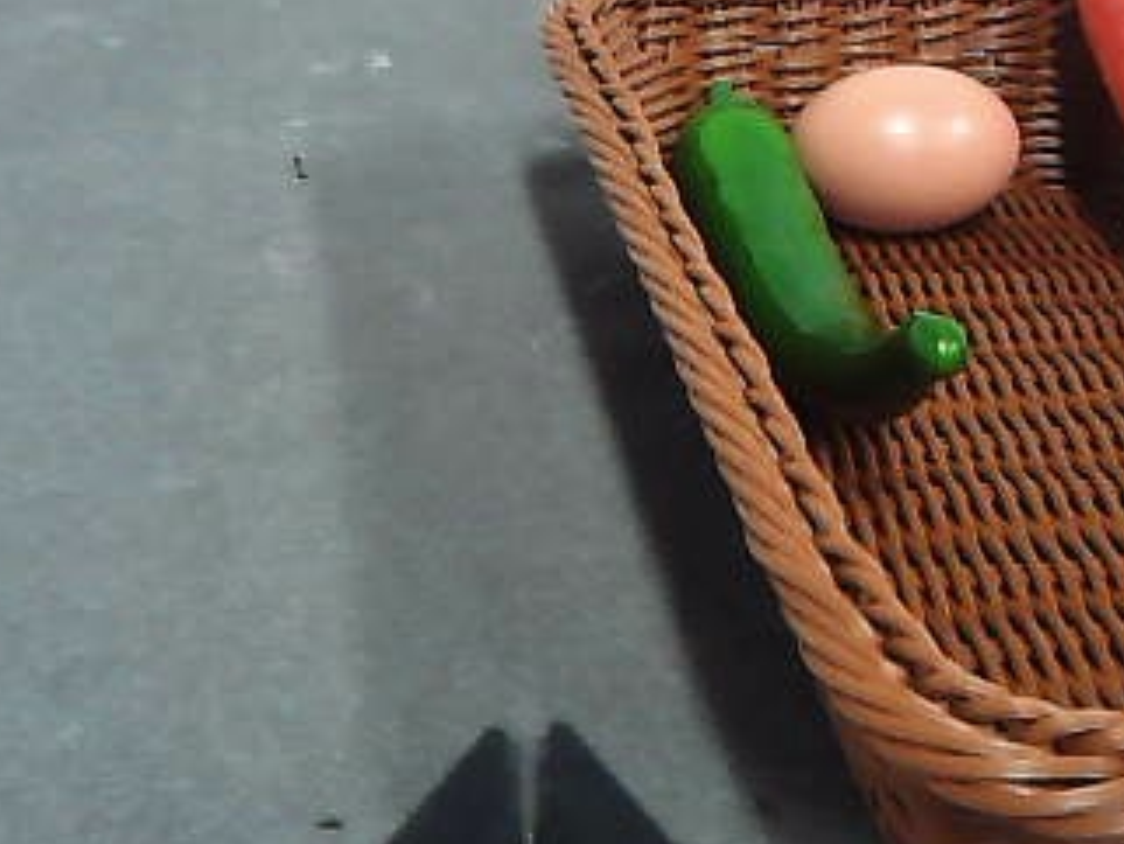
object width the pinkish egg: 57 mm
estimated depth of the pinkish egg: 411 mm
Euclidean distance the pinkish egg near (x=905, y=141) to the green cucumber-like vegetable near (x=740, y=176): 51 mm
